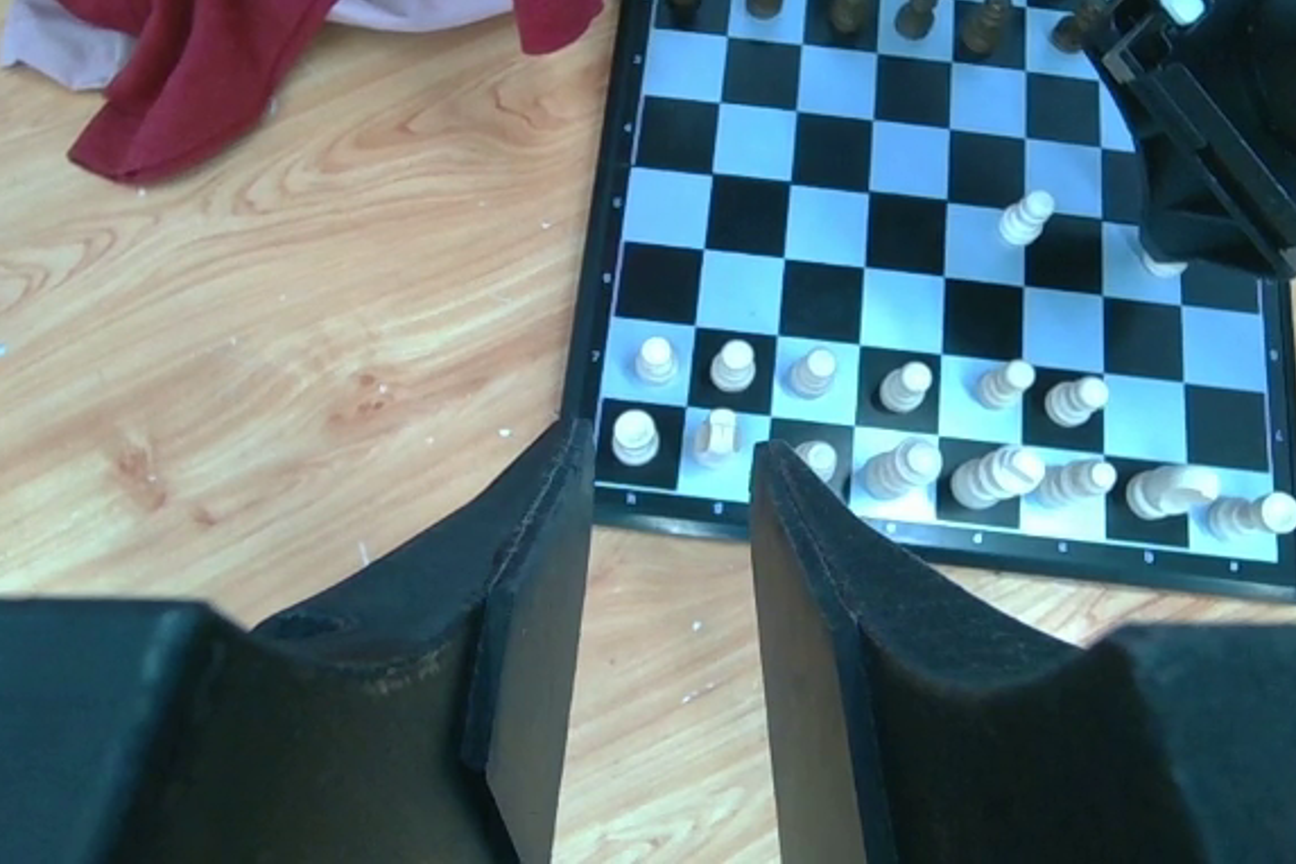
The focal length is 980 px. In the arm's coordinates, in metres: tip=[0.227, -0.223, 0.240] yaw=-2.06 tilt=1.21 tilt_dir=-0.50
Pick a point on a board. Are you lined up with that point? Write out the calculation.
Board: at (819, 157)
Spot straight below the gripper: (658, 579)
Gap right in the picture: about 0.062 m
Gap up in the picture: about 0.165 m
Picture right, in the arm's axes = (cos(yaw), sin(yaw)) = (cos(-2.06), sin(-2.06)) = (-0.470, -0.883)
Picture up, in the arm's axes = (-sin(yaw), cos(yaw)) = (0.883, -0.470)
Move = gap right * picture right + gap up * picture up = 0.062 * (-0.470, -0.883) + 0.165 * (0.883, -0.470) = (0.117, -0.132) m
Target = tip + move = (0.227, -0.223) + (0.117, -0.132) = (0.344, -0.355) m
Length of the move = sqrt(0.117^2 + (-0.132)^2) = 0.176 m
Lined up (within 0.02 m)? 0.176 >= 0.02, so no
